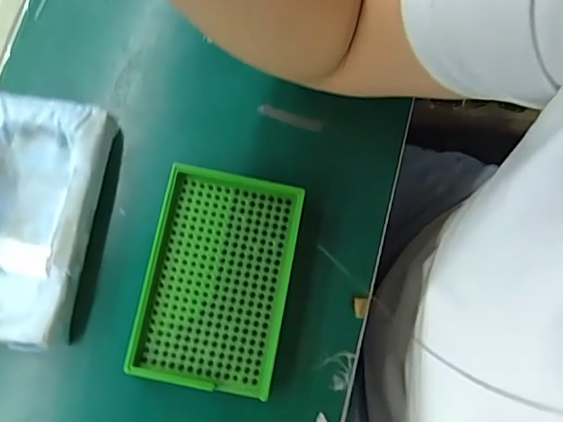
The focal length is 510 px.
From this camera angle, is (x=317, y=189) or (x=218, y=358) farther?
(x=317, y=189)

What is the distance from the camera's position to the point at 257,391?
0.326 metres

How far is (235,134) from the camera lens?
0.387m

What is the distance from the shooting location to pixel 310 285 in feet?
1.332

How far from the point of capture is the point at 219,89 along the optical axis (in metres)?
0.369

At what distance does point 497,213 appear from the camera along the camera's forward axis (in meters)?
0.279

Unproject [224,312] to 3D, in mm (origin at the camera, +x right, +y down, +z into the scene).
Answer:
(-38, 67, 335)

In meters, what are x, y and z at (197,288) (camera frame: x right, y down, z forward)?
(-0.055, 0.051, 0.337)

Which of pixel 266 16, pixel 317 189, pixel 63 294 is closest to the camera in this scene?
pixel 266 16

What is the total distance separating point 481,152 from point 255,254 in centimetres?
34.7

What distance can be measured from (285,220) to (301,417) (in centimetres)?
13.0

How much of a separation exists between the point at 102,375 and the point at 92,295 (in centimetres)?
5.5

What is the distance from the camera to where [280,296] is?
340mm

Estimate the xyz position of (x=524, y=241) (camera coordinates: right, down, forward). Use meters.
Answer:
(0.122, 0.015, 0.266)

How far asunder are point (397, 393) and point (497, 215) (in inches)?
8.46

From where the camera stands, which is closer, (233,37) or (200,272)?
(233,37)

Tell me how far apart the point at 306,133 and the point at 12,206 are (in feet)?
0.689

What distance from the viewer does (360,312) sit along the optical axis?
35.3cm

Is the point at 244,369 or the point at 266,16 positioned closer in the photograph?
the point at 266,16

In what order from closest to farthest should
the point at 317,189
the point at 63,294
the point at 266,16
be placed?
the point at 266,16 < the point at 63,294 < the point at 317,189

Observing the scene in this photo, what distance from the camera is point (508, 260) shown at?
10.79 inches

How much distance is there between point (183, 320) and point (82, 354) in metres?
0.074

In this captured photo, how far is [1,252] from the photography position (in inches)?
12.67
